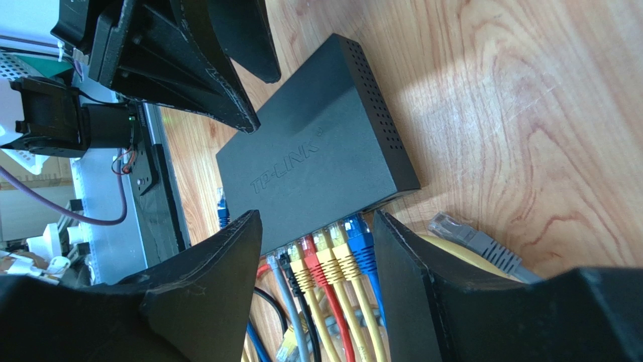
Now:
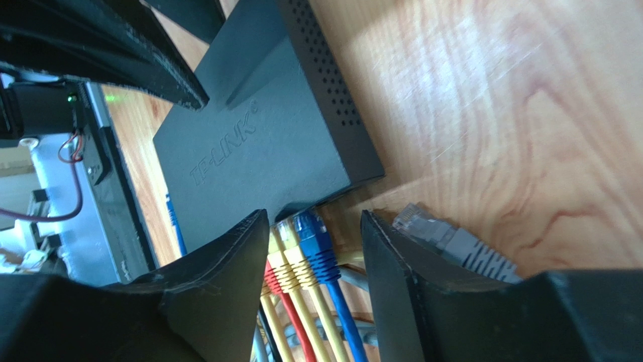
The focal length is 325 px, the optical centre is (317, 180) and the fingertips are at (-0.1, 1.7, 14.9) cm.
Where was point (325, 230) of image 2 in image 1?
[368, 230]
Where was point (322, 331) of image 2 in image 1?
[361, 319]
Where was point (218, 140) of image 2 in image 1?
[282, 156]
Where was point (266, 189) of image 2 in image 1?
[323, 196]
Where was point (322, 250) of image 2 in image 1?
[367, 246]
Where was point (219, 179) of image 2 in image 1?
[280, 188]
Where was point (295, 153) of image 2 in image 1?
[352, 167]
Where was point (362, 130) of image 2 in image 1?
[404, 154]
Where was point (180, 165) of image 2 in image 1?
[241, 177]
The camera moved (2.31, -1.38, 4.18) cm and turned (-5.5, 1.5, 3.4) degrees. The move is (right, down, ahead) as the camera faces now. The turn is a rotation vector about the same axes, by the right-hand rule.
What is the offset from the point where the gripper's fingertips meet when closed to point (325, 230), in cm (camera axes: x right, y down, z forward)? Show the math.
In image 1: (368, 230)
Lens distortion: small
Corrected for the turn = (368, 230) rotated by (5.5, -1.5, -3.4) degrees = (361, 196)
Disparity in x = 361 - 325 = 36 px
Pixels from centre = 361 - 317 = 44 px
Depth = (focal length * move right - pixels from centre * move ahead) / disparity = (325 * 2.31 - 44 * 4.18) / 36 = (750.75 - 183.92) / 36 = 566.83 / 36 = 15.7 cm
Right of the camera = (x - centre x) * depth / focal length = (325 - 317) * 15.7 / 325 = 0.4 cm
Down from the camera = (y - centre y) * depth / focal length = (230 - 180) * 15.7 / 325 = 2.4 cm
From the fingertips = (right, down, depth) - fingertips = (0.4, 2.4, 15.7) - (-0.1, 1.7, 14.9) = (0.5, 0.7, 0.8) cm
Would closing now pinch that exact spot? maybe
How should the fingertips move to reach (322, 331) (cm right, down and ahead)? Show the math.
In image 1: (361, 319)
Lens distortion: small
Corrected for the turn = (361, 319) rotated by (5.5, -1.5, -3.4) degrees = (358, 281)
Disparity in y = 281 - 331 = -50 px
Pixels from centre = 281 - 180 = 101 px
Depth = (focal length * move down - pixels from centre * move ahead) / disparity = (325 * (-1.38) - 101 * 4.18) / (-50) = (-448.5 - 422.18) / (-50) = -870.68 / (-50) = 17.4 cm
Right of the camera = (x - centre x) * depth / focal length = (322 - 317) * 17.4 / 325 = 0.3 cm
Down from the camera = (y - centre y) * depth / focal length = (331 - 180) * 17.4 / 325 = 8.1 cm
From the fingertips = (right, down, depth) - fingertips = (0.3, 8.1, 17.4) - (-0.1, 1.7, 14.9) = (0.4, 6.4, 2.5) cm
Would closing now pinch that exact spot? no
